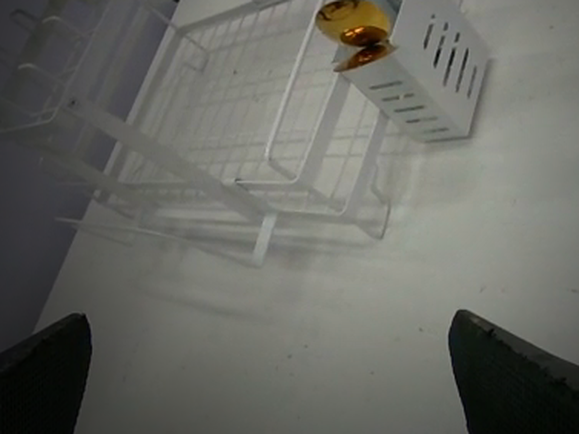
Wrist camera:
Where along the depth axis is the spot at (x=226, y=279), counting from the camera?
About 595 millimeters
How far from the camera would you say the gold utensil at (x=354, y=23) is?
About 352 millimeters
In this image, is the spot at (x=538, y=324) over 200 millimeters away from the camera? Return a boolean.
True
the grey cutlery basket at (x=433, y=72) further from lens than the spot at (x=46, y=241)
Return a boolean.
False
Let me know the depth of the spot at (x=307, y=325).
About 500 millimeters
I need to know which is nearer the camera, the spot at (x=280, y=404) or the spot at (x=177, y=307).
The spot at (x=280, y=404)
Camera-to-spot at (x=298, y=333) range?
About 502 millimeters
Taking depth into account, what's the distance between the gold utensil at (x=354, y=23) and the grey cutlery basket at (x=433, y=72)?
About 103 millimeters
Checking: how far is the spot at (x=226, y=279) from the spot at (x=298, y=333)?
About 122 millimeters
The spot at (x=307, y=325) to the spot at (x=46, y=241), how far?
About 543 millimeters
